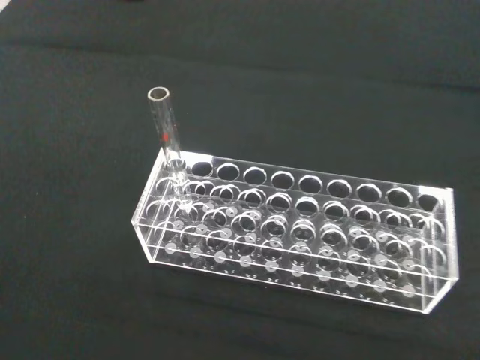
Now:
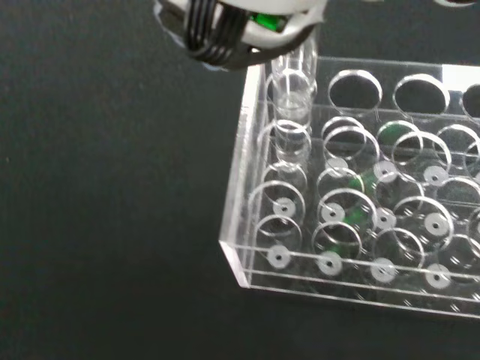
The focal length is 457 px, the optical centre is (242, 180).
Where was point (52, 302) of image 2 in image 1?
[52, 265]
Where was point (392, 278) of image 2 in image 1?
[225, 262]
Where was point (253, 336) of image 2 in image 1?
[152, 286]
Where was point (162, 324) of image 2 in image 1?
[107, 278]
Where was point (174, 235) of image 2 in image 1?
[120, 237]
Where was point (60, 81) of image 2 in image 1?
[72, 155]
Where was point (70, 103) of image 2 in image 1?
[75, 167]
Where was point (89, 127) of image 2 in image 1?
[84, 180]
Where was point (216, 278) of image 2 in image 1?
[138, 258]
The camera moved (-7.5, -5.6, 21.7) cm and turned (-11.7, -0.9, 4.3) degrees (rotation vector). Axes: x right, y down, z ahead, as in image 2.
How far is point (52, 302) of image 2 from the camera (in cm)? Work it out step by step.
In image 1: (52, 265)
Lens distortion: small
With the camera's turn undone = (52, 265) rotated by (11.7, 0.9, -4.3) degrees = (67, 184)
Parallax in y = 184 − 302 = -118 px
Pixels from centre = 184 − 180 = 4 px
Depth = (focal length × move down − pixels from centre × move ahead) / parallax = (457 × (-5.6) − 4 × 21.7) / (-118) = (-2559.2 − 86.8) / (-118) = -2646 / (-118) = 22.4 cm
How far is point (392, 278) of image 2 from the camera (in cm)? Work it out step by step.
In image 1: (225, 262)
Lens distortion: small
With the camera's turn undone = (225, 262) rotated by (11.7, 0.9, -4.3) degrees = (235, 169)
Parallax in x = 235 − 392 = -157 px
Pixels from centre = 235 − 242 = -7 px
Depth = (focal length × move right − pixels from centre × move ahead) / parallax = (457 × (-7.5) − (-7) × 21.7) / (-157) = (-3427.5 − (-151.9)) / (-157) = -3275.6 / (-157) = 20.9 cm
